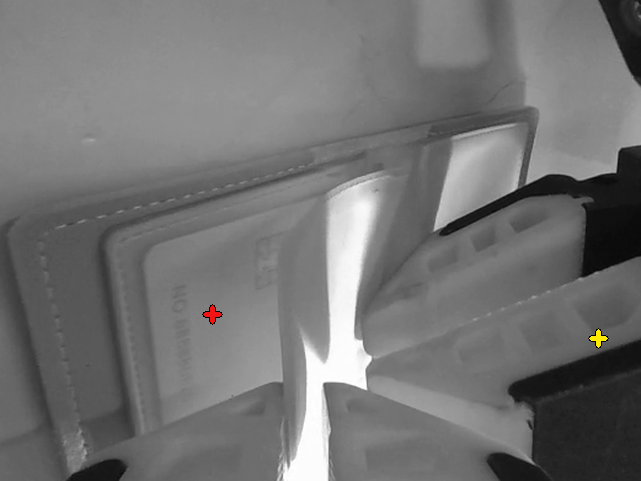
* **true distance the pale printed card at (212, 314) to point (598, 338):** 7cm
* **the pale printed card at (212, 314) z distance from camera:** 10cm
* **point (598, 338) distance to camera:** 9cm
